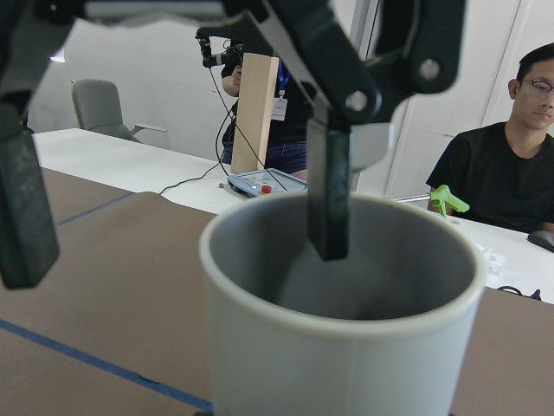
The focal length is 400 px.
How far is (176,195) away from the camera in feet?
3.60

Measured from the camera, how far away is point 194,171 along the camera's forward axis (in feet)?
4.34

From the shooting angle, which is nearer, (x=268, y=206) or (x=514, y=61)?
(x=268, y=206)

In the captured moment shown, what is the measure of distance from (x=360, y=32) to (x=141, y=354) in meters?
0.49

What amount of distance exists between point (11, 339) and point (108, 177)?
0.82 metres

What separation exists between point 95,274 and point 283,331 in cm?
48.7

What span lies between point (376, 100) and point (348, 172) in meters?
0.03

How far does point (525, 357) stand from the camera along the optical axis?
485 millimetres

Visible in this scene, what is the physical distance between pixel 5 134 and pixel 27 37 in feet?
0.12

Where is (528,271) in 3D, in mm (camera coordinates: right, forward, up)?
(610, 973, -158)

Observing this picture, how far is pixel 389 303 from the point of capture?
0.508ft

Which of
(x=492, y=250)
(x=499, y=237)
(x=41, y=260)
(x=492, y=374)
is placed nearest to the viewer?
(x=41, y=260)

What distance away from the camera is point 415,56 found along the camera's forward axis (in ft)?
0.46

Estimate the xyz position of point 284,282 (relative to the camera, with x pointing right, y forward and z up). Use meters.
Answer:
(0.002, 0.156, -0.030)

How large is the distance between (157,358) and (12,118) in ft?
1.03

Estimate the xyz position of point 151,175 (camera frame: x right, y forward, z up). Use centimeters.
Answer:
(-38.6, 122.5, 9.5)

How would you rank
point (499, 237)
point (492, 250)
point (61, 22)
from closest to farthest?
point (61, 22), point (492, 250), point (499, 237)

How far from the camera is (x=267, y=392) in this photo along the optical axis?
0.10m

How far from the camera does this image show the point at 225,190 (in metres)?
1.19

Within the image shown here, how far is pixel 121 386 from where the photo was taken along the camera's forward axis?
1.166 ft

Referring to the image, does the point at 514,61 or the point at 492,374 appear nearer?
the point at 492,374

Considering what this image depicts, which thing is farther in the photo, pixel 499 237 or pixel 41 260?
pixel 499 237

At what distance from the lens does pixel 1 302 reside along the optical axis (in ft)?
1.42
